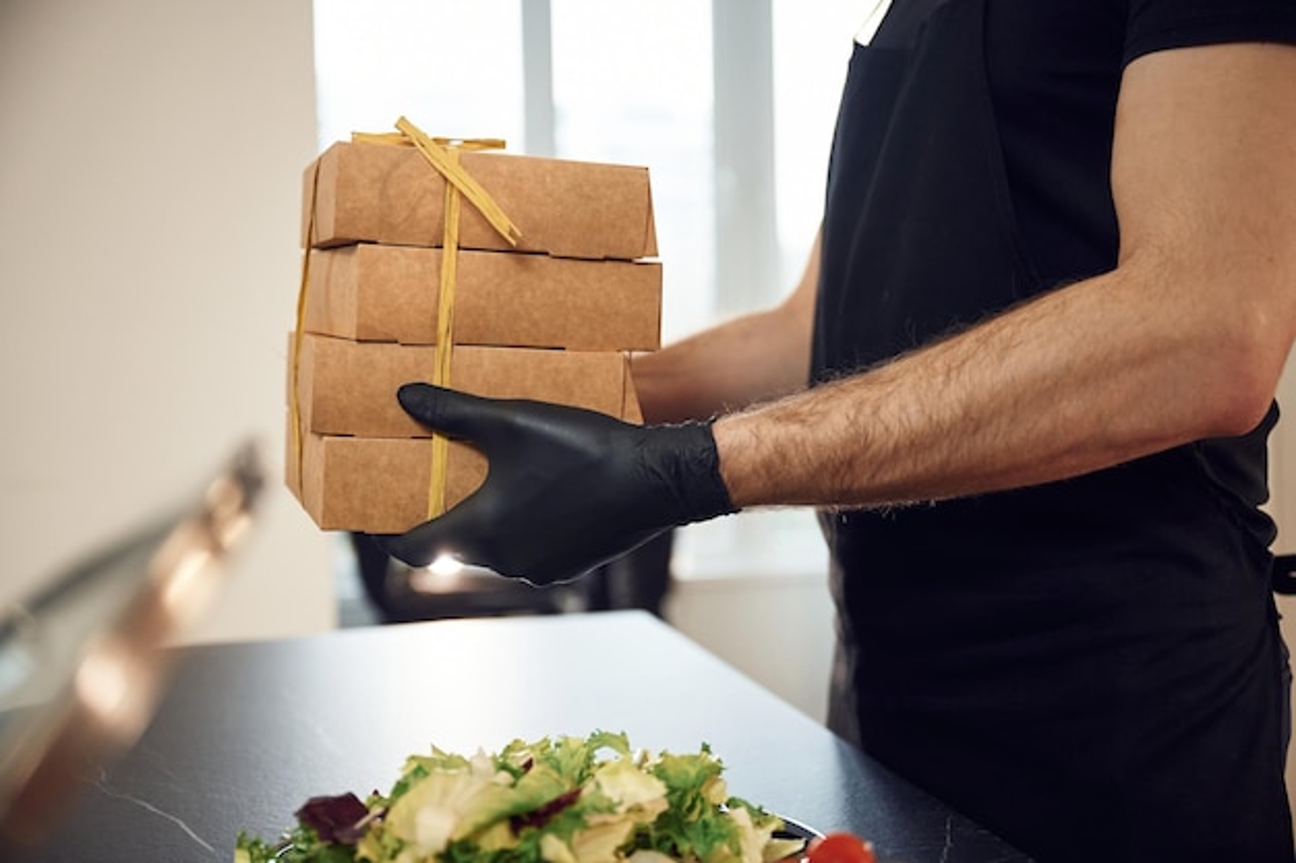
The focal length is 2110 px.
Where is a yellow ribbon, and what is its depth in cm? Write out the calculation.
Position in the image: (450, 265)
Opposite edges: (429, 518), (446, 141)
Size in pixels = sqrt((446 - 429)**2 + (518 - 141)**2) = 377 px
True size ~ 19.5 cm
Distance = focal length * true size / size in pixels = 2110 * 19.5 / 377 = 109.1 cm
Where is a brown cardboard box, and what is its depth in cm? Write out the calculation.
Position in the image: (483, 296)
Opposite edges: (309, 288), (657, 305)
Size in pixels = sqrt((657 - 309)**2 + (305 - 288)**2) = 348 px
True size ~ 18.4 cm
Distance = focal length * true size / size in pixels = 2110 * 18.4 / 348 = 111.6 cm
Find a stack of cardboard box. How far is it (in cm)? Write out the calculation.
Position in the image: (497, 315)
Opposite edges: (286, 460), (646, 170)
Size in pixels = sqrt((646 - 286)**2 + (460 - 170)**2) = 462 px
True size ~ 24.3 cm
Distance = focal length * true size / size in pixels = 2110 * 24.3 / 462 = 111.0 cm
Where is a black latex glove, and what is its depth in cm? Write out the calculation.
Position in the image: (560, 487)
Opposite edges: (381, 541), (721, 483)
Size in pixels = sqrt((721 - 381)**2 + (541 - 483)**2) = 345 px
True size ~ 18.5 cm
Distance = focal length * true size / size in pixels = 2110 * 18.5 / 345 = 113.1 cm
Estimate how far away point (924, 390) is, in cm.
116.2
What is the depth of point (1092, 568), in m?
1.331
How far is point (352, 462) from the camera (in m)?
1.098
